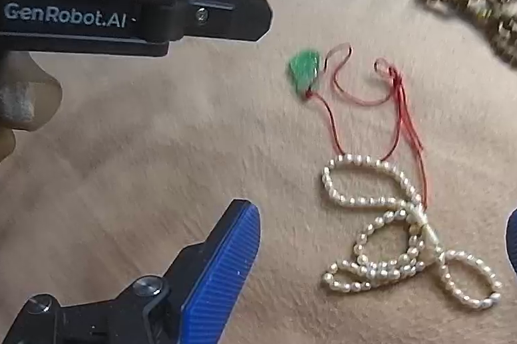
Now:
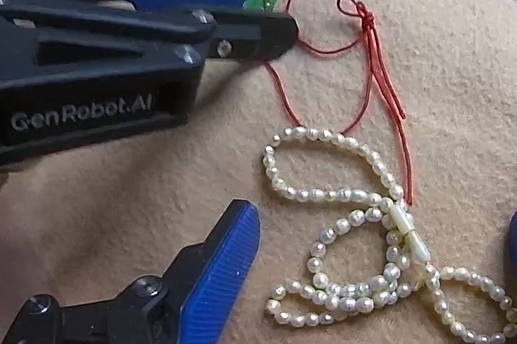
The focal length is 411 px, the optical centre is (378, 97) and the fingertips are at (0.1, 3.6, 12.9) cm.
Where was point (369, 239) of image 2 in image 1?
[396, 231]
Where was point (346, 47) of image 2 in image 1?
[382, 100]
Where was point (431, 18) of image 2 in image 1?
[442, 79]
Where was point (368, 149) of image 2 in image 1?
[397, 171]
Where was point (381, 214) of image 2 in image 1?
[406, 214]
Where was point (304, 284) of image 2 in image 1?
[351, 262]
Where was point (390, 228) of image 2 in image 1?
[412, 223]
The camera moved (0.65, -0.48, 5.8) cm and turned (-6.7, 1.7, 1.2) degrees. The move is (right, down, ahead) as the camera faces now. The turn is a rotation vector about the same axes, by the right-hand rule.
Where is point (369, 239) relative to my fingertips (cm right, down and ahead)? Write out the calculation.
Match in image 1: (396, 231)
Lens distortion: small
Without the rotation = (396, 231) rotated by (6.7, -1.7, -1.2) degrees = (386, 179)
Parallax in y = 179 - 239 = -60 px
Pixels from centre = 179 - 97 = 82 px
Depth = (focal length · move down - pixels from centre · move ahead) / parallax = (411 · (-0.48) - 82 · 5.8) / (-60) = (-197.28 - 475.6) / (-60) = -672.88 / (-60) = 11.2 cm
Right of the camera ≈ -0.3 cm
Down from the camera ≈ 4.1 cm
From the fingertips = (right, down, depth) - fingertips = (-0.3, 4.1, 11.2) - (0.1, 3.6, 12.9) = (-0.4, 0.5, -1.7) cm
Between the fingers? yes
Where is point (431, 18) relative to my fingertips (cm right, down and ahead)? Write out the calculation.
Match in image 1: (442, 79)
Lens distortion: too large to triangulate
Depth by eye ≈ 15.5 cm
Right of the camera = (x - centre x) · depth / focal length = (431 - 378) · 15.5 / 411 = 2.0 cm
Down from the camera = (y - centre y) · depth / focal length = (18 - 97) · 15.5 / 411 = -3.0 cm
From the fingertips = (right, down, depth) - fingertips = (2.0, -3.0, 15.5) - (0.1, 3.6, 12.9) = (1.9, -6.6, 2.6) cm
Between the fingers? no
